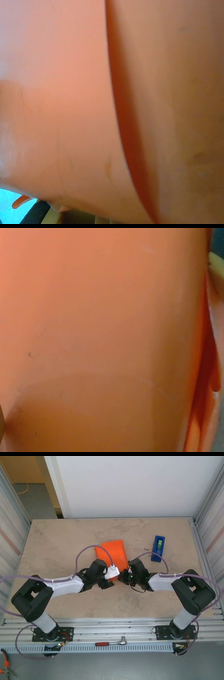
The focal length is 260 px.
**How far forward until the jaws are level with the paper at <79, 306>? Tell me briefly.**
That'd be 1.0in.

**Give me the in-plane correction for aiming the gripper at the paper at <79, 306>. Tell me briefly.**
Just 0.7in to the left and 1.1in up.

